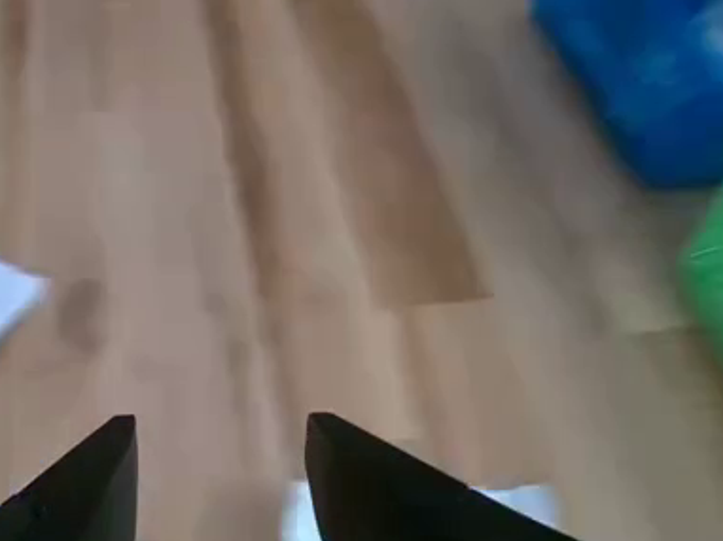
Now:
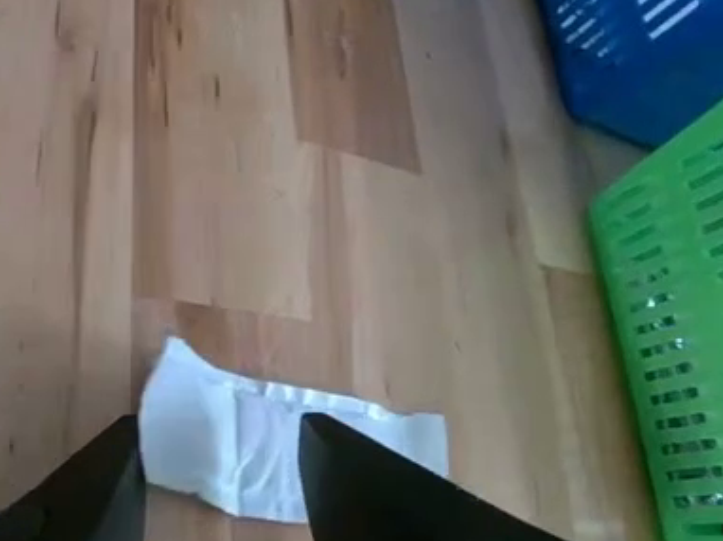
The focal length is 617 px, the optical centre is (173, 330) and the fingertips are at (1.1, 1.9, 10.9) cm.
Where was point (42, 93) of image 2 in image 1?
[209, 344]
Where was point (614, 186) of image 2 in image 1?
[690, 241]
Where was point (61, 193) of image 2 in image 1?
[230, 400]
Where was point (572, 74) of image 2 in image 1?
[637, 146]
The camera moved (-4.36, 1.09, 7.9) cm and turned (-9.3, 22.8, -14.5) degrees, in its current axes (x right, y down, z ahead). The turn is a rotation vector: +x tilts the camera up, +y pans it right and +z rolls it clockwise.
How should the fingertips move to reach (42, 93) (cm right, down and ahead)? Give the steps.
In image 1: (209, 344)
Lens distortion: small
Without the rotation = (209, 344) rotated by (9.3, -22.8, 14.5) degrees = (-35, 217)
Disparity in y = 217 - 93 = 124 px
Pixels from centre = 217 - 330 = -113 px
Depth = (focal length * move down - pixels from centre * move ahead) / disparity = (617 * 1.09 - (-113) * 7.9) / 124 = (672.53 - (-892.7)) / 124 = 1565.23 / 124 = 12.6 cm
Right of the camera = (x - centre x) * depth / focal length = (42 - 173) * 12.6 / 617 = -2.7 cm
Down from the camera = (y - centre y) * depth / focal length = (93 - 330) * 12.6 / 617 = -4.8 cm
From the fingertips = (right, down, depth) - fingertips = (-2.7, -4.8, 12.6) - (1.1, 1.9, 10.9) = (-3.8, -6.7, 1.7) cm
Is that point where the fingertips would close? no
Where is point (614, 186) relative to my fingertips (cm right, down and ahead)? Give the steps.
In image 1: (690, 241)
Lens distortion: small
Without the rotation = (690, 241) rotated by (9.3, -22.8, 14.5) degrees = (386, 247)
Disparity in x = 386 - 614 = -228 px
Pixels from centre = 386 - 173 = 213 px
Depth = (focal length * move right - pixels from centre * move ahead) / disparity = (617 * (-4.36) - 213 * 7.9) / (-228) = (-2690.12 - 1682.7) / (-228) = -4372.82 / (-228) = 19.2 cm
Right of the camera ≈ 13.9 cm
Down from the camera ≈ -4.6 cm
From the fingertips = (right, down, depth) - fingertips = (13.9, -4.6, 19.2) - (1.1, 1.9, 10.9) = (12.8, -6.5, 8.3) cm
Is that point where the fingertips would close? no
